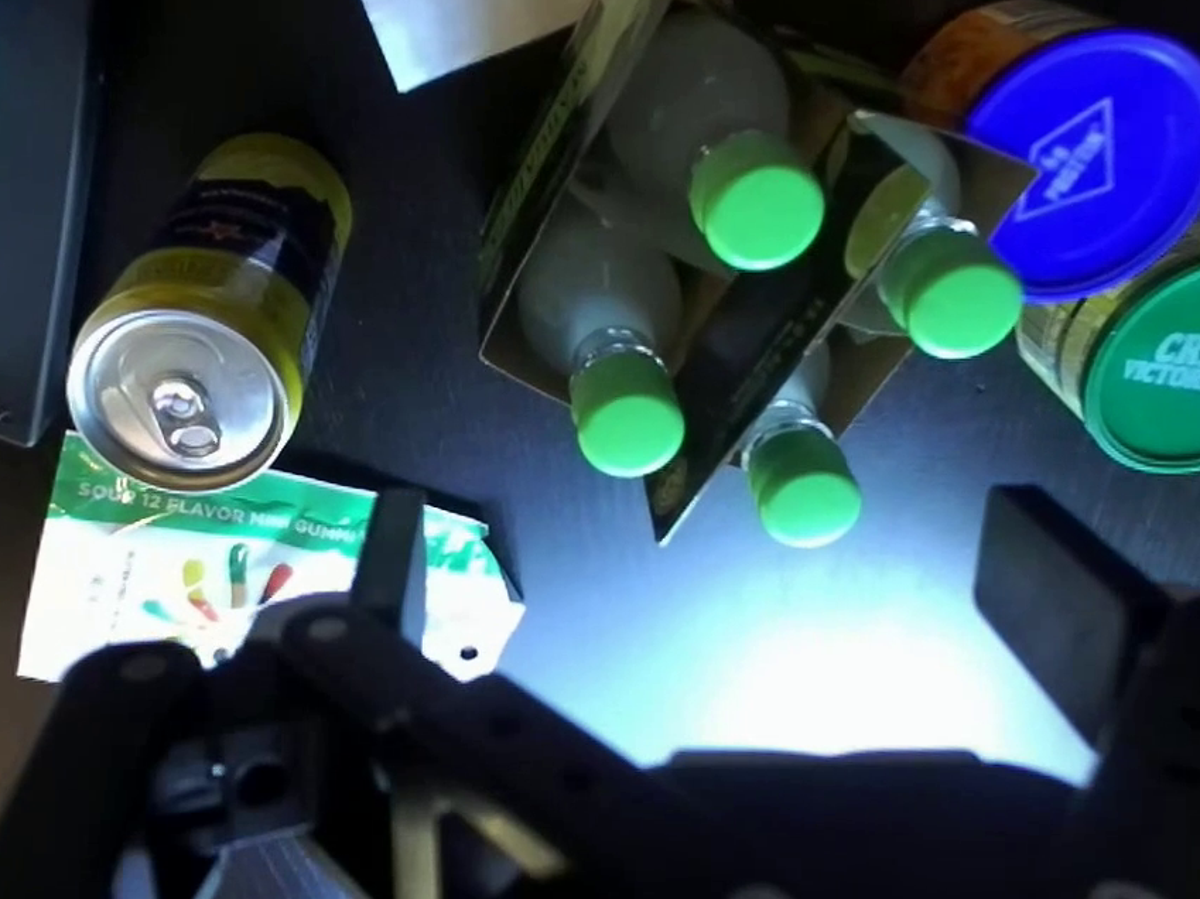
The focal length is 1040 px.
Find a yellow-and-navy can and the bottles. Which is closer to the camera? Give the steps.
Yellow-and-navy can: pixel (218, 310), depth ≈ 24.6 cm
Bottles: pixel (604, 296), depth ≈ 28.1 cm
Compare the depths: 24.6 < 28.1
Closer to the camera: yellow-and-navy can
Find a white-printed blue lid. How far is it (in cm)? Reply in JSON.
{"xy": [1101, 168], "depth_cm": 32.2}
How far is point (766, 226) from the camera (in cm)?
21.6
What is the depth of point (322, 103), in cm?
36.2
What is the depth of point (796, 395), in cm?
27.9
